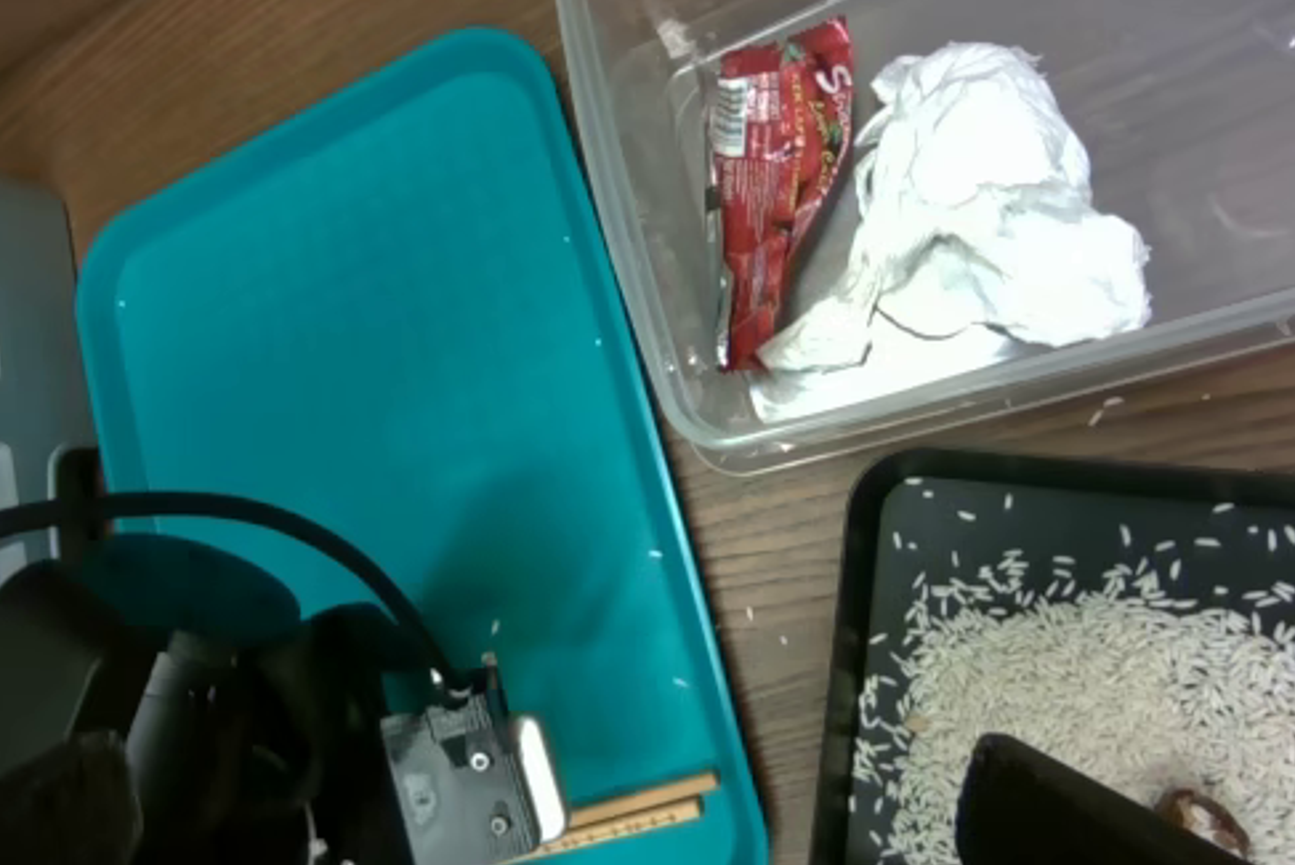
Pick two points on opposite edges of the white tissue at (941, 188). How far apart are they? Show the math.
True size ≈ 9.6 cm
Edges: (928, 57), (956, 333)
Size in pixels = √((956 − 928)² + (333 − 57)²) = 277 px
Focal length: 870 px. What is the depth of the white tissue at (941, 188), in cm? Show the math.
Depth = focal length × true size ÷ size in pixels = 870 × 9.6 ÷ 277 = 30.2 cm
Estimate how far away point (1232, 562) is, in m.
0.285
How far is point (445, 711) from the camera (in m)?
0.276
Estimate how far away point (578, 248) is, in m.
0.384
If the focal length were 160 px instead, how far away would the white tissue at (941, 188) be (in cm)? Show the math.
Depth = focal length × true size ÷ size in pixels = 160 × 9.6 ÷ 277 = 5.5 cm
